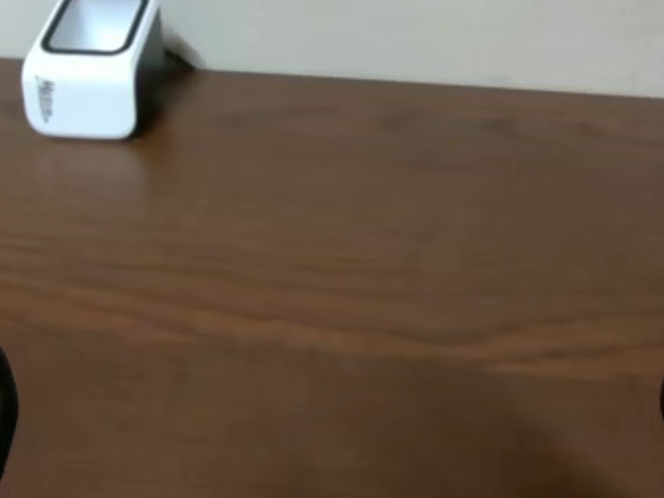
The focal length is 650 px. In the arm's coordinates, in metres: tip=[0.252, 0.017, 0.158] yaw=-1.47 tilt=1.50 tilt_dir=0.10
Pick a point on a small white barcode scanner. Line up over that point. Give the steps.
Small white barcode scanner: pixel (98, 56)
Where the gripper would land: below the picture
Error right in the picture ≈ -0.172 m
Error up in the picture ≈ 0.391 m
Picture right, in the arm's axes = (cos(yaw), sin(yaw)) = (cos(-1.47), sin(-1.47)) = (0.101, -0.995)
Picture up, in the arm's axes = (-sin(yaw), cos(yaw)) = (0.995, 0.101)
Move = error right × picture right + error up × picture up = -0.172 × (0.101, -0.995) + 0.391 × (0.995, 0.101) = (0.372, 0.211) m
Goal = tip + move = (0.252, 0.017) + (0.372, 0.211) = (0.624, 0.228) m
Length of the move = √(0.372² + 0.211²) = 0.428 m
Lined up to begin with (within 0.02 m)? 0.428 ≥ 0.02, so no
